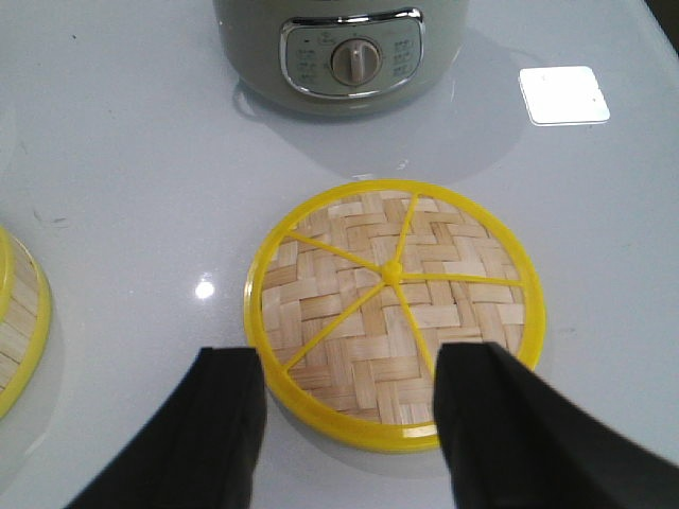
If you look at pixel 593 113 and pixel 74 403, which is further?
pixel 593 113

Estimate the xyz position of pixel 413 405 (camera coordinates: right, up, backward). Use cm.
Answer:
(5.0, -10.6, -33.9)

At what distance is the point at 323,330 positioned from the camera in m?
0.365

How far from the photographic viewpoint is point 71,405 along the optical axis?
373 millimetres

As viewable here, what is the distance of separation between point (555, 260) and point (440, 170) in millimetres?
129

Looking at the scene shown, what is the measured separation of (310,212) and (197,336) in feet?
0.435

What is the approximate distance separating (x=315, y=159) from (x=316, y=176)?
2.1cm

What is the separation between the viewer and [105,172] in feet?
1.621

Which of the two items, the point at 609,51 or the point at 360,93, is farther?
the point at 609,51

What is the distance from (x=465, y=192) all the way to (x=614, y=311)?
153mm

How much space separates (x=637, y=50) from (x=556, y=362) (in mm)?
388

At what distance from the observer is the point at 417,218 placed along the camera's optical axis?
417 mm

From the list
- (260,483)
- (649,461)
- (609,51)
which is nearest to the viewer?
(649,461)

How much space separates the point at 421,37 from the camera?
1.452ft

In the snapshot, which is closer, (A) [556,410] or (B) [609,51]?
(A) [556,410]

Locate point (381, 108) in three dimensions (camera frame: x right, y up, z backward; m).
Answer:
(0.043, 0.127, -0.498)

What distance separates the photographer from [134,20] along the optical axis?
24.61 inches

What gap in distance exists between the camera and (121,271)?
433mm

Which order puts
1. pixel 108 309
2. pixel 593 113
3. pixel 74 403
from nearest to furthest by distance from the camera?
pixel 74 403
pixel 108 309
pixel 593 113

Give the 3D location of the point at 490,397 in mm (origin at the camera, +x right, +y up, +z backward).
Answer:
(28, -28, -94)

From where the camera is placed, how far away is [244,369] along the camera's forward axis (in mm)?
101

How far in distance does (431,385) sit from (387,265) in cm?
8.8

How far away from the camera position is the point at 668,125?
0.507 m
